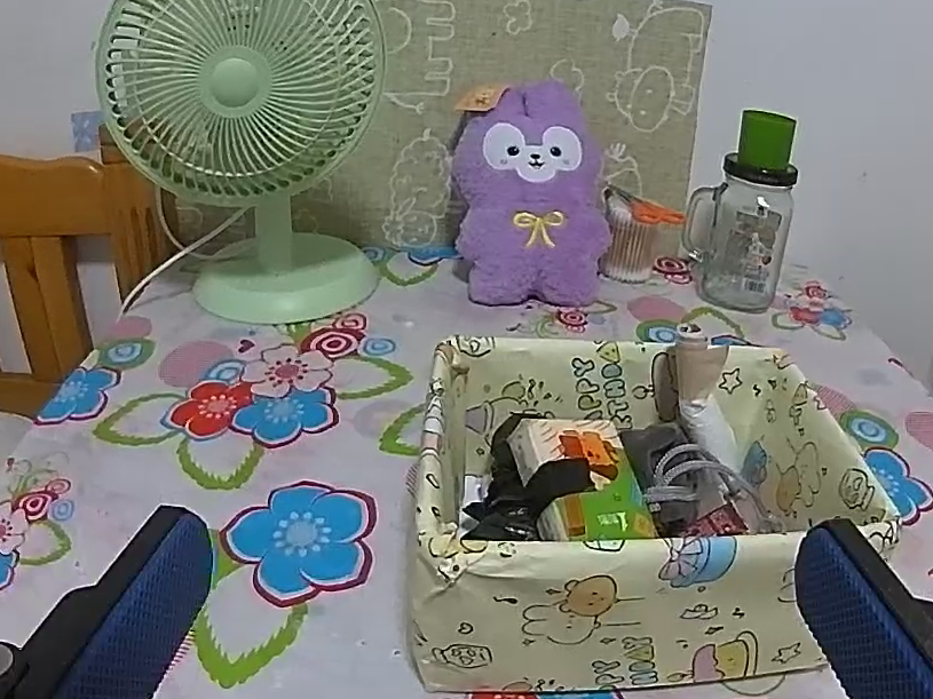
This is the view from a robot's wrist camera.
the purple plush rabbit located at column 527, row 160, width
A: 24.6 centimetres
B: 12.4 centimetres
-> B
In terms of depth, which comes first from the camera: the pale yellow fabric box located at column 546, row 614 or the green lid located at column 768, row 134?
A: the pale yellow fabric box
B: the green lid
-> A
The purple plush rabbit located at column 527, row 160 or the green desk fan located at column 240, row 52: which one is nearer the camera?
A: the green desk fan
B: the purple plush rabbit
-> A
